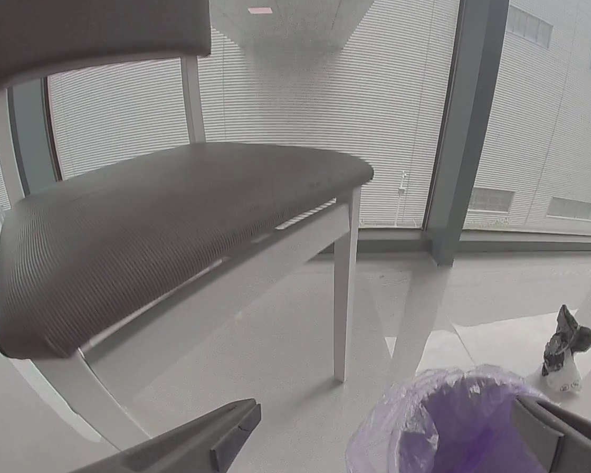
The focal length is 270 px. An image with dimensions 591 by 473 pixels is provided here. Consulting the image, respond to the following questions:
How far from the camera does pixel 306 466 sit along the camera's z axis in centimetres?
38.5

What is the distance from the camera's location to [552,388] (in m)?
0.375

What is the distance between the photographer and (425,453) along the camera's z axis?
0.217 metres

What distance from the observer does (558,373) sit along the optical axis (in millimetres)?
370

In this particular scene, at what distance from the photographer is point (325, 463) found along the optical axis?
384 mm

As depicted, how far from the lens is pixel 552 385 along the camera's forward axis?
37.4cm

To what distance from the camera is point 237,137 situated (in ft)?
2.991
